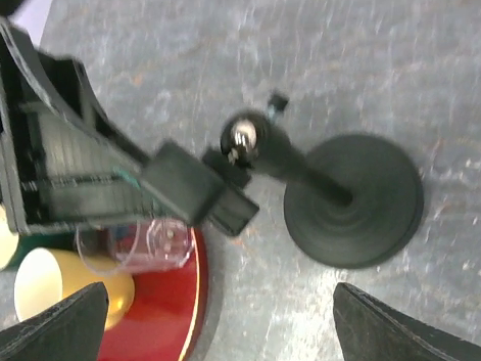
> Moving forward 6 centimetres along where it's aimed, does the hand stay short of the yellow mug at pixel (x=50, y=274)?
yes
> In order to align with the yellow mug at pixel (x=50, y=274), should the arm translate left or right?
Should be left.
